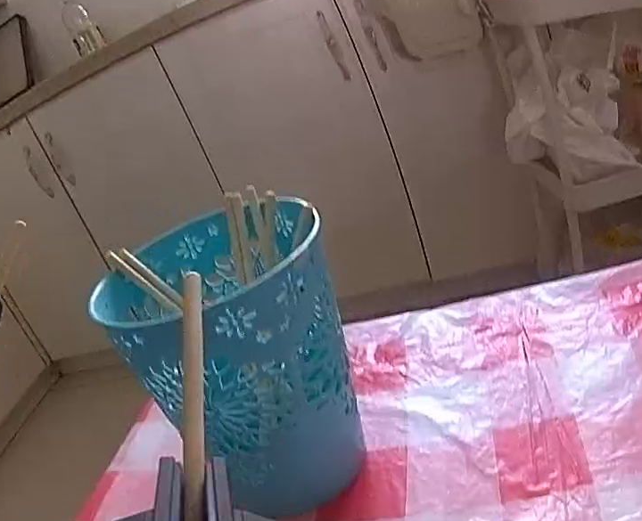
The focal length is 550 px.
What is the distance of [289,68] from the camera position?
3.317 ft

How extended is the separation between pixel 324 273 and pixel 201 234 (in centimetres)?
10.7

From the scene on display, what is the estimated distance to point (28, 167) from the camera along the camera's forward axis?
1.169 meters

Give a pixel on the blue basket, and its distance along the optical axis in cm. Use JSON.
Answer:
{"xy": [252, 388], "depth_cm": 25.4}

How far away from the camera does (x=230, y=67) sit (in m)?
1.023

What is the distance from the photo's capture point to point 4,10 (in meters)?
1.465

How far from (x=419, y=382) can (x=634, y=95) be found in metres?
0.757

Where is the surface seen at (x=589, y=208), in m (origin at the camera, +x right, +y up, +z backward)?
(0.414, 0.090, -0.767)

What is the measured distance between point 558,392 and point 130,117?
1018 millimetres

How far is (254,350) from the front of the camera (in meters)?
0.245

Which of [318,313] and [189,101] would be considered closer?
[318,313]

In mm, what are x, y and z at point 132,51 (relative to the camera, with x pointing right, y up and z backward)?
(-359, 439, -1020)

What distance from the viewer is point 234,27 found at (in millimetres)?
982

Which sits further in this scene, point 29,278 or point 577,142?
point 29,278

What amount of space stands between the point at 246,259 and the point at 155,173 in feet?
2.953

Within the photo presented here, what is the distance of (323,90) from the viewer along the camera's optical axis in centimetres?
102.3

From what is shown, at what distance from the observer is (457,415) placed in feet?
1.114

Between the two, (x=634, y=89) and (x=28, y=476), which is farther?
(x=28, y=476)
